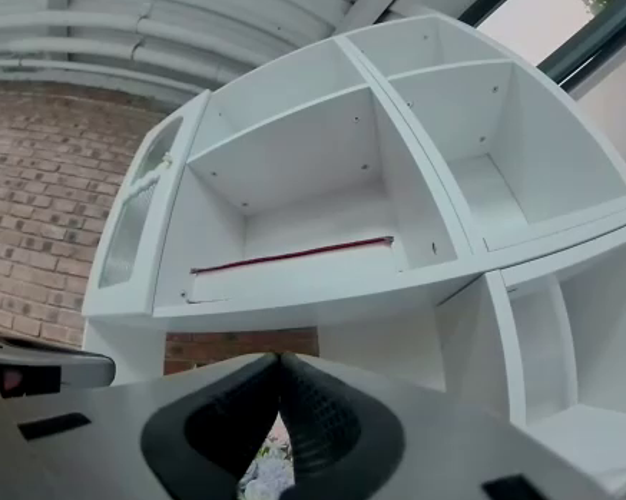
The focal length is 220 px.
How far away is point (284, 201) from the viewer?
0.59 m

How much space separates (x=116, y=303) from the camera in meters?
0.30

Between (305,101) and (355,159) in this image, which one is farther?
(305,101)

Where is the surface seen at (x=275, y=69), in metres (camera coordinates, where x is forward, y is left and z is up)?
(0.535, 0.095, 0.551)

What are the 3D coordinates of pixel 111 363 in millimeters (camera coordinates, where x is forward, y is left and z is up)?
(125, 168, -101)

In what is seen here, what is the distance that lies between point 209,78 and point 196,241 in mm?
1219

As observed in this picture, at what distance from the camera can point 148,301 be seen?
0.28 metres

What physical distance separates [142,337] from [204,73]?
4.574 ft

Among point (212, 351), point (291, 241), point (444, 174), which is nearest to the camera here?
point (444, 174)

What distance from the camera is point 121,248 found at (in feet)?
1.26

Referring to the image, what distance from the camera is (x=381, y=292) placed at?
0.688 feet

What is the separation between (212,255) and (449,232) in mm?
448

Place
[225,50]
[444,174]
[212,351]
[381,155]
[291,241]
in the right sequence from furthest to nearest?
[225,50]
[212,351]
[291,241]
[381,155]
[444,174]

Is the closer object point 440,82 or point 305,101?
point 440,82

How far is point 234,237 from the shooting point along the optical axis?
56.2 cm

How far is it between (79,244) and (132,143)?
2.045 ft

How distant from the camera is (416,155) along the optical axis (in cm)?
25.4

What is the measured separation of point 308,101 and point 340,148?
33.0 centimetres

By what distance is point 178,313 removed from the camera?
0.27 m

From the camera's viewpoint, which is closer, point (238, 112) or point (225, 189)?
point (225, 189)

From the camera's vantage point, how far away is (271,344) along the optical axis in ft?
2.87

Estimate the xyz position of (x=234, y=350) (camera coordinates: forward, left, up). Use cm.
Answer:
(76.9, 29.9, -39.8)

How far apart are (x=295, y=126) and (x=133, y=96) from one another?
1458 mm
